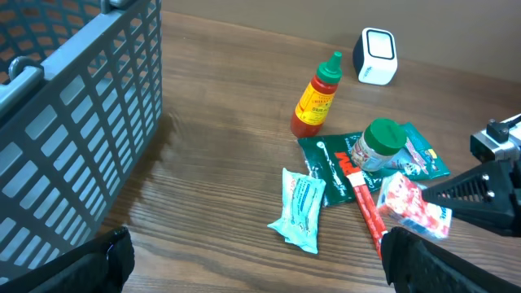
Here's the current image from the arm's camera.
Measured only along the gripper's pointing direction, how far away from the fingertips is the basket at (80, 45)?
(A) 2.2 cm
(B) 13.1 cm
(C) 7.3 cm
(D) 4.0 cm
(B) 13.1 cm

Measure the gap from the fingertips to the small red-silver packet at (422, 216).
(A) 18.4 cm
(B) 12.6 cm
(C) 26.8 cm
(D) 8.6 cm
(C) 26.8 cm

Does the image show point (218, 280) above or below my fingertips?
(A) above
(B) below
(B) below

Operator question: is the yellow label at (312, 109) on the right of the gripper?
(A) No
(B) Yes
(B) Yes

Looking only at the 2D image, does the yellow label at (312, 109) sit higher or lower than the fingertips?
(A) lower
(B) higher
(B) higher

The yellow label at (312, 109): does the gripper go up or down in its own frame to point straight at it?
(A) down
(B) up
(A) down

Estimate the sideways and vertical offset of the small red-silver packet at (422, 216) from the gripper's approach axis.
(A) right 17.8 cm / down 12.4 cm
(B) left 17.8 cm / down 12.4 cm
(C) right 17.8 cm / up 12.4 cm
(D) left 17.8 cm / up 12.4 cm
(A) right 17.8 cm / down 12.4 cm

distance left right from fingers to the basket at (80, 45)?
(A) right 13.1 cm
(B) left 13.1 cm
(B) left 13.1 cm

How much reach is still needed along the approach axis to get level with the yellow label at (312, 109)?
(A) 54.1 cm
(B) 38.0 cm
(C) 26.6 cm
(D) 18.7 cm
(B) 38.0 cm

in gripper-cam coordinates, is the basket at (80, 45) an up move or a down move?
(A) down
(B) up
(B) up

